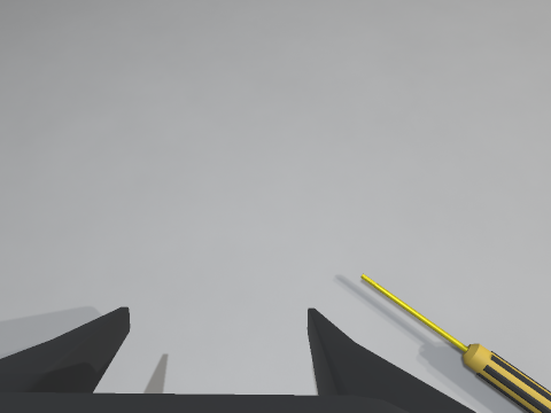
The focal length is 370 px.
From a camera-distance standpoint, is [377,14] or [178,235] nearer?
[178,235]

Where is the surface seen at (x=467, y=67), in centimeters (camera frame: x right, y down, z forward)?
(17.1, -12.5, 34.0)

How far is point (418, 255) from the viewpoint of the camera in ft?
0.82

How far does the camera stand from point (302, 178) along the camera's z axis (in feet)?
0.94

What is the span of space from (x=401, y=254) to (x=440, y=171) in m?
0.08

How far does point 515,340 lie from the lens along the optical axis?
8.62 inches

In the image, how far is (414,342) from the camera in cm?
22.1

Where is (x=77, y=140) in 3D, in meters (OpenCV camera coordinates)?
(-0.173, -0.058, 0.321)

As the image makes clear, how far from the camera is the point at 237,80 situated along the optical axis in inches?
13.75

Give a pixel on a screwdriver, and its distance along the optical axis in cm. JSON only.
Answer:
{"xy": [495, 368], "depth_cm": 19.9}

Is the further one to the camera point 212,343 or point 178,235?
point 178,235

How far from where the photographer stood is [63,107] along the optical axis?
1.131ft

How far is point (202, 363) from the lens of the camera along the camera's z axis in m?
0.22

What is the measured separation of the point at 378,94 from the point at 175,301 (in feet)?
0.78

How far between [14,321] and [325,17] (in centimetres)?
38.4

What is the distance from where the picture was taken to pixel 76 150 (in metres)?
0.32

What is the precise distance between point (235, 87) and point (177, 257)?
0.565 feet

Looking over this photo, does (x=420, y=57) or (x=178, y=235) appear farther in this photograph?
(x=420, y=57)
